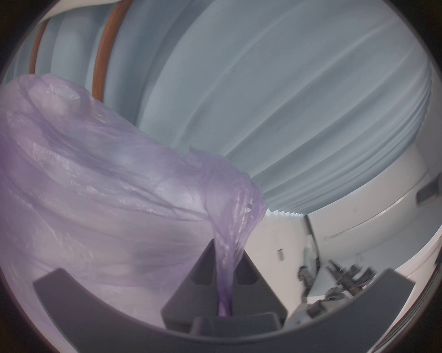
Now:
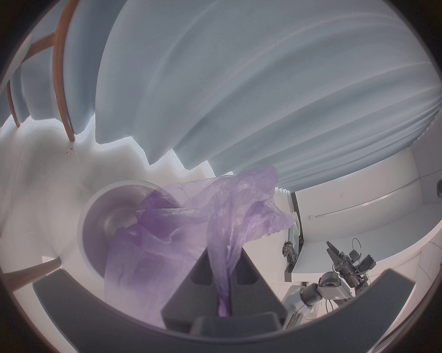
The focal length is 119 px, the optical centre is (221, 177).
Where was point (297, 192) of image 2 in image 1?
[310, 214]
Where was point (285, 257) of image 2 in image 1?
[301, 281]
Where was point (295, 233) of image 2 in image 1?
[311, 256]
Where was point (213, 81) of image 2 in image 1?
[221, 148]
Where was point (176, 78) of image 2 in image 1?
[195, 143]
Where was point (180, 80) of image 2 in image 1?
[198, 145]
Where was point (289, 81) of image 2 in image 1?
[276, 137]
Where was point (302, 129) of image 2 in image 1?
[297, 164]
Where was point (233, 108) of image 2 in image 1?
[237, 161]
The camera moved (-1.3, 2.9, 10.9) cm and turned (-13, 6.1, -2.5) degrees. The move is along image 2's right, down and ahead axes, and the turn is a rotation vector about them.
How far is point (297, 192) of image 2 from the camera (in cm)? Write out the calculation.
Match in image 1: (310, 214)
Lens distortion: too large to triangulate
Estimated depth ≈ 196.9 cm
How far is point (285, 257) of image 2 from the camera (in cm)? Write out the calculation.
Match in image 1: (301, 281)
Lens distortion: too large to triangulate
Estimated depth ≈ 119.6 cm
